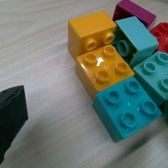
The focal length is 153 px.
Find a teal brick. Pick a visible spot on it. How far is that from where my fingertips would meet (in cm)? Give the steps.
Where the fingertips would meet: at (98, 94), depth ≈ 11.4 cm
Teal brick: at (127, 106), depth ≈ 9.4 cm
Ahead = object depth - fingertip depth = 9.4 - 11.4 = -2.0 cm
Right of the fingertips ≈ 1.7 cm
Down from the fingertips ≈ 0.7 cm
Straight-line distance = √(ahead² + right² + down²) = √((-2.0)² + 1.7² + 0.7²) = 2.7 cm
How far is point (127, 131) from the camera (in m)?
0.087
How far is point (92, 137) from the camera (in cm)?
10.3
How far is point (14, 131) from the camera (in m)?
0.075
